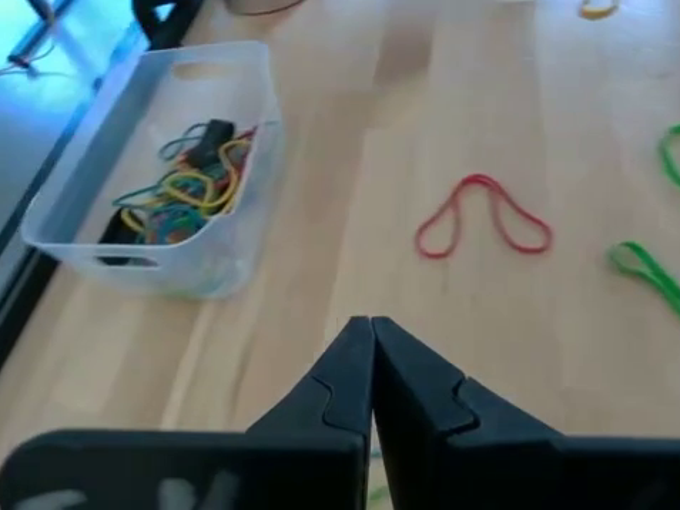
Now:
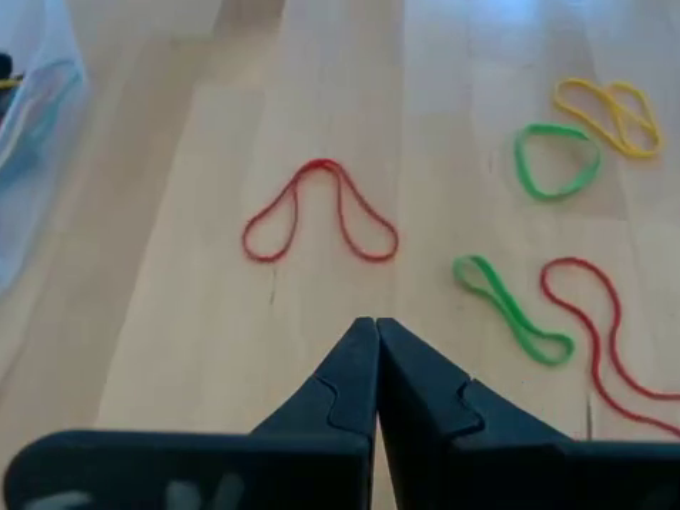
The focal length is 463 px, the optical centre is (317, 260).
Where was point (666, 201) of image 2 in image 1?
out of view
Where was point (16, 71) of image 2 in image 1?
[236, 134]
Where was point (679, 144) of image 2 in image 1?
out of view
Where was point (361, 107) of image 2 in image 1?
[506, 130]
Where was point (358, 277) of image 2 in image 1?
[518, 266]
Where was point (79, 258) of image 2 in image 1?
[292, 262]
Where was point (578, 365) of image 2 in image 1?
out of view
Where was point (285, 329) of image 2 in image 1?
[458, 309]
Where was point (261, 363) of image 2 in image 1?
[441, 335]
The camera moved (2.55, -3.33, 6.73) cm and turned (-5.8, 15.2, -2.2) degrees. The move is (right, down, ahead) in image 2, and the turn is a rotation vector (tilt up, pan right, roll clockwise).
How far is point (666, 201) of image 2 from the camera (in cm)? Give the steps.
Match in image 1: out of view, so can't triangulate
Depth ≈ 28.7 cm
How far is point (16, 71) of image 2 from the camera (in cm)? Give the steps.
Match in image 1: (236, 134)
Lens distortion: small
With the camera's turn undone = (236, 134) rotated by (5.8, -15.2, 2.2) degrees = (101, 62)
Disparity in x = 101 - 16 = 85 px
Pixels from centre = 101 - 317 = -216 px
Depth = (focal length * move right - pixels from centre * move ahead) / disparity = (463 * 2.55 - (-216) * 6.73) / 85 = (1180.65 - (-1453.68)) / 85 = 2634.33 / 85 = 31.0 cm
